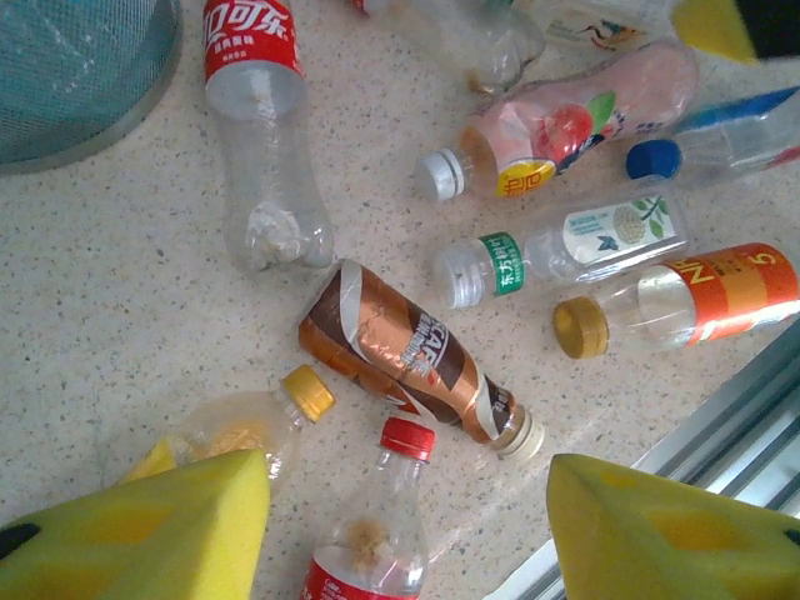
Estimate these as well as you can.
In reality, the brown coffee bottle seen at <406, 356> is 0.049 m wide.
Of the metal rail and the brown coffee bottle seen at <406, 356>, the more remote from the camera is the metal rail.
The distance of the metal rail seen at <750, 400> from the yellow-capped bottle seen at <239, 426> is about 0.365 m.
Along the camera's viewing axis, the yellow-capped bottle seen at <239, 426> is 0.271 m out.
